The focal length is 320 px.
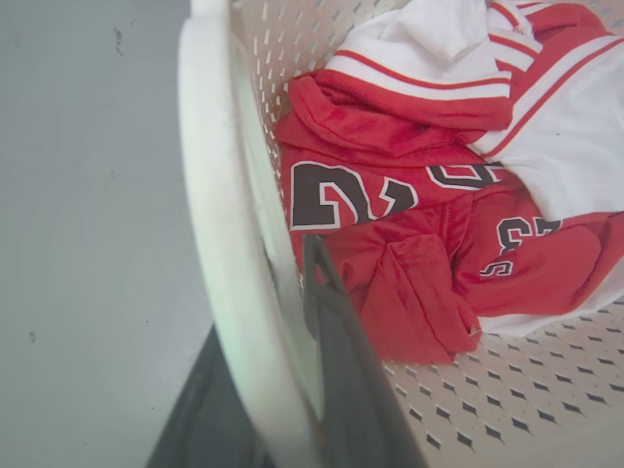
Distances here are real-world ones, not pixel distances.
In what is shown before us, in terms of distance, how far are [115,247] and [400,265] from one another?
13.86 inches

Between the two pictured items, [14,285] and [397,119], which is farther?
[14,285]

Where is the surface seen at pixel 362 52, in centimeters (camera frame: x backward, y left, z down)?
(-19.7, -3.2, -11.4)

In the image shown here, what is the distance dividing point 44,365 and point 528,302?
53.3cm

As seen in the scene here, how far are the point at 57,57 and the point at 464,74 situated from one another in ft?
1.640

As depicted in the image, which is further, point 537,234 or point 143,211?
point 143,211

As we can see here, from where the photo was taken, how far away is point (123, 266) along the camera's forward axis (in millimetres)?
388

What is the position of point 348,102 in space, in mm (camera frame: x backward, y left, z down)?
(-212, -25, -89)

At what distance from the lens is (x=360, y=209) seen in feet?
0.697

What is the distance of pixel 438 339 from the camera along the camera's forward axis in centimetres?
20.8

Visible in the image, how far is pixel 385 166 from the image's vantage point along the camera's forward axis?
218 millimetres

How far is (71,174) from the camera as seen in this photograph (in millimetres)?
388

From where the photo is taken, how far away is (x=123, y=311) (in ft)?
1.274

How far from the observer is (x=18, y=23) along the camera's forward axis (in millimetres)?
388

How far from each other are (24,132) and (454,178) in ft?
1.695

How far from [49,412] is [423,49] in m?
0.567

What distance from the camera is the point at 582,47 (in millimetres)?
198

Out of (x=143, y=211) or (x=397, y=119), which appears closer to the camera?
(x=397, y=119)

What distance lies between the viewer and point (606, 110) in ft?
0.698

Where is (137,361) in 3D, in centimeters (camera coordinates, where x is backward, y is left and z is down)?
(-38.8, 21.9, 16.1)

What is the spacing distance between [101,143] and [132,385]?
0.312 meters
